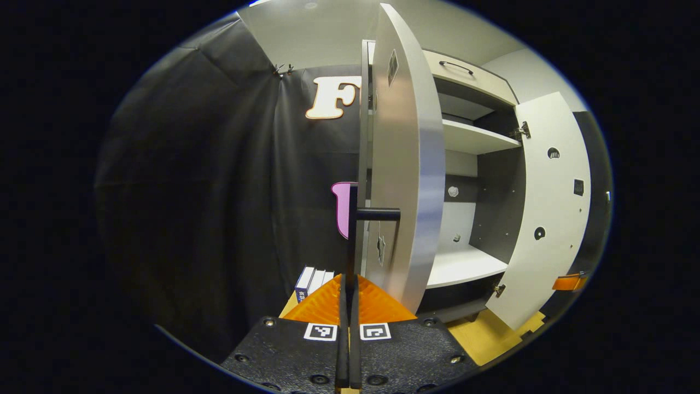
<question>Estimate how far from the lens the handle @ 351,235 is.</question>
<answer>10 centimeters</answer>
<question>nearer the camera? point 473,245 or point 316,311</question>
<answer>point 316,311</answer>
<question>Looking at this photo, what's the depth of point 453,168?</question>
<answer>21 centimeters</answer>
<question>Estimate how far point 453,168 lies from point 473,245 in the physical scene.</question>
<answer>14 centimeters</answer>
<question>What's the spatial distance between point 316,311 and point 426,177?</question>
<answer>9 centimeters</answer>
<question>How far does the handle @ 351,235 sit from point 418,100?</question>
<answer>9 centimeters</answer>
